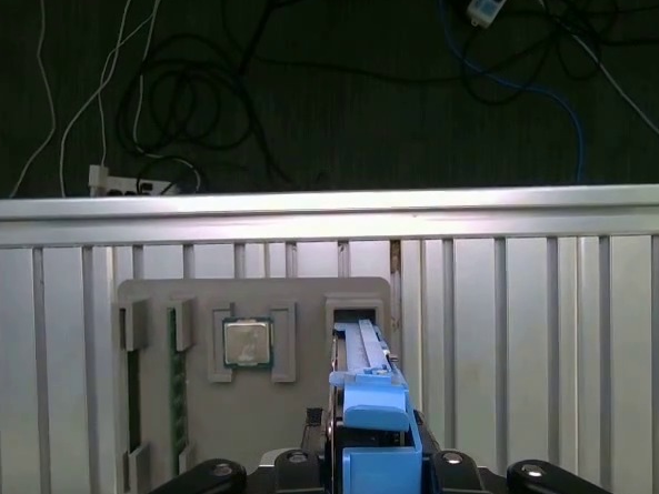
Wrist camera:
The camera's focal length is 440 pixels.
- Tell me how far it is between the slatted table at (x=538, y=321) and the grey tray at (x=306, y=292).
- 17.9 cm
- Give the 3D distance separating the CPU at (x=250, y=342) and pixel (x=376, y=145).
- 92.8 cm
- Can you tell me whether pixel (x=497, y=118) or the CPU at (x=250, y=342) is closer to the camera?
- the CPU at (x=250, y=342)
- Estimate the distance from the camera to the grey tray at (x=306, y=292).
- 33.0 cm
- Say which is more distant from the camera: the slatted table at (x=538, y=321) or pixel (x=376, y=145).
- pixel (x=376, y=145)
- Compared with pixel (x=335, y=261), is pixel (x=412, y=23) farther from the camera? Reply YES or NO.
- YES
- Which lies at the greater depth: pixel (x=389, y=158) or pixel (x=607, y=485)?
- pixel (x=389, y=158)
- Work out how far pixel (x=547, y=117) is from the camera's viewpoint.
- 115.7 cm
